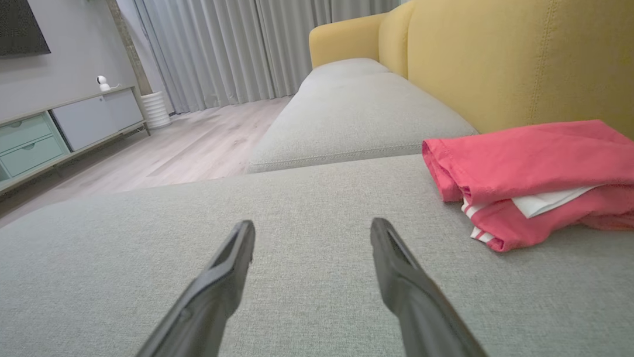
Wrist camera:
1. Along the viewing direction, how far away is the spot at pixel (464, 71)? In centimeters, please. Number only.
77.8
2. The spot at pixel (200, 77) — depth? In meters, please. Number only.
3.847
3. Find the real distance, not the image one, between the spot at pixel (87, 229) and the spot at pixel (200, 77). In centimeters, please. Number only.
391.5
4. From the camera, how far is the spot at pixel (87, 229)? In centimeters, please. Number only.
38.9
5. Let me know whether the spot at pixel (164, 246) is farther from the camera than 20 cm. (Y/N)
Y
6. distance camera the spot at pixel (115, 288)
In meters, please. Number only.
0.262
